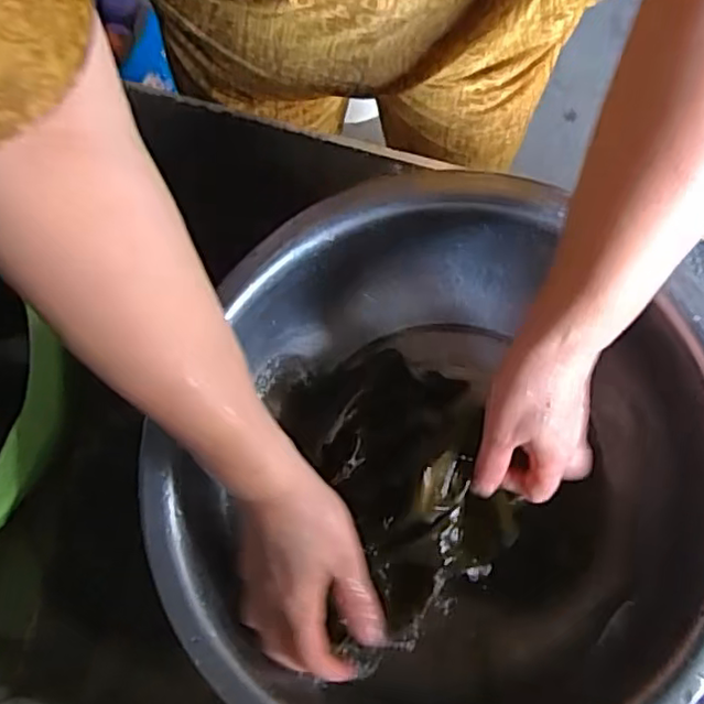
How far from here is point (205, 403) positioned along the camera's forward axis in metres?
0.354

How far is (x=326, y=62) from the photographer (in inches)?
18.11

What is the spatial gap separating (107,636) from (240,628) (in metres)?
0.152

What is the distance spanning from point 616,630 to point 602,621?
0.039ft

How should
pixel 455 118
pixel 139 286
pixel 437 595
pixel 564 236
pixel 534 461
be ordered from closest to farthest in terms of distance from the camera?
pixel 139 286 < pixel 564 236 < pixel 534 461 < pixel 437 595 < pixel 455 118

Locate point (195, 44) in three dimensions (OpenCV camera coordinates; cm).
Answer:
(-12.3, -23.9, 57.4)

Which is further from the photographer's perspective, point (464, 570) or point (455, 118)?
point (455, 118)

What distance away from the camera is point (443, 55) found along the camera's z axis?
0.452 metres

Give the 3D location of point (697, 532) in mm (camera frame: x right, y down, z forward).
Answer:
(218, 114, 417)

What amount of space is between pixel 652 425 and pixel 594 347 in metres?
0.137

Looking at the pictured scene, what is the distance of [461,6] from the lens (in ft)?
1.366

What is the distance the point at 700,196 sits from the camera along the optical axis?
1.075ft

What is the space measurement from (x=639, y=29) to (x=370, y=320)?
0.260 meters

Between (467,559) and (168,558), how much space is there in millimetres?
200

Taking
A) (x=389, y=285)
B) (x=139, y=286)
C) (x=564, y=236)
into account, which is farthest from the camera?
(x=389, y=285)

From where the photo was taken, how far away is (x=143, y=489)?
44.0 centimetres

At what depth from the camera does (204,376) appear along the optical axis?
35.4 centimetres

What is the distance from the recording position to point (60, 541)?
550 millimetres

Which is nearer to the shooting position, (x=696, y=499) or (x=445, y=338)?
(x=696, y=499)

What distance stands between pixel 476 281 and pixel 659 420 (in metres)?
0.161

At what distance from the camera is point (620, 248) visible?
0.338 metres

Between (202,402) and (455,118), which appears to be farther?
(455,118)

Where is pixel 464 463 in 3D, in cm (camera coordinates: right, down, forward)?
(7.4, 7.4, 44.3)
